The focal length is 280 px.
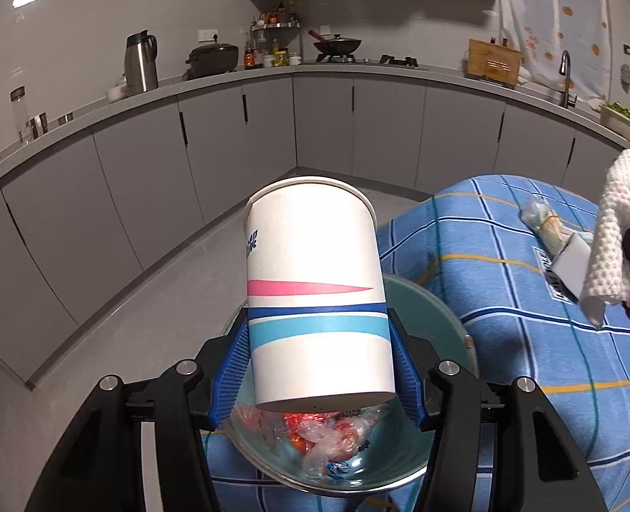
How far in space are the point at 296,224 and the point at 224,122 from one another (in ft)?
4.264

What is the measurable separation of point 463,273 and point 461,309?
0.135ft

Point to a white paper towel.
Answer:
(613, 237)

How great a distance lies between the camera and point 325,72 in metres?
1.348

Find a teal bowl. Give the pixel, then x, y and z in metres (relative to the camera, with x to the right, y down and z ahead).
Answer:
(447, 323), at (0.121, 0.062, 0.231)

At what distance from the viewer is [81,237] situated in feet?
2.389

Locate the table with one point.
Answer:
(557, 415)

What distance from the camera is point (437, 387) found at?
2.78 inches

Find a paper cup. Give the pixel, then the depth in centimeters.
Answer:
[316, 291], 8.9 centimeters

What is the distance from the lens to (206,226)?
4.408 feet

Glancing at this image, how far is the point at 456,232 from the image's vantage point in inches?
12.08

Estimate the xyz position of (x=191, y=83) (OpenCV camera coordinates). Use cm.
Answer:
(-51.0, -69.7, 89.6)

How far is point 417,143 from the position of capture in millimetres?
1355

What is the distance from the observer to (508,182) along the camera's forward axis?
0.426m

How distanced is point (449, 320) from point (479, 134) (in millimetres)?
1340

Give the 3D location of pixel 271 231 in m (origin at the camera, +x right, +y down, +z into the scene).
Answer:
(-0.016, -0.009, 0.105)

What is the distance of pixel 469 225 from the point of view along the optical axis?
0.316 m

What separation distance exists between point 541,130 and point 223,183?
165.9 cm

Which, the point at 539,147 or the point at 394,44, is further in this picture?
the point at 394,44

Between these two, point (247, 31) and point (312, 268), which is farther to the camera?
point (247, 31)

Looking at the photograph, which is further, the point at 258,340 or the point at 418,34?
the point at 418,34
